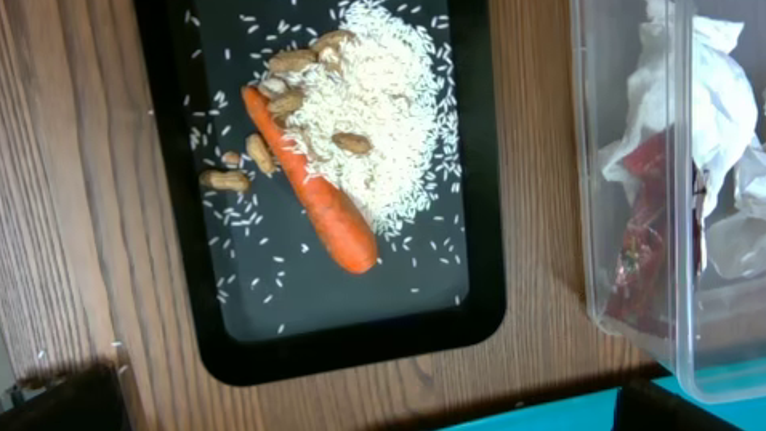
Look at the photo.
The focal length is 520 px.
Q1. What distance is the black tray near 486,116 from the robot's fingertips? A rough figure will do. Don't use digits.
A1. two hundred seventy-one millimetres

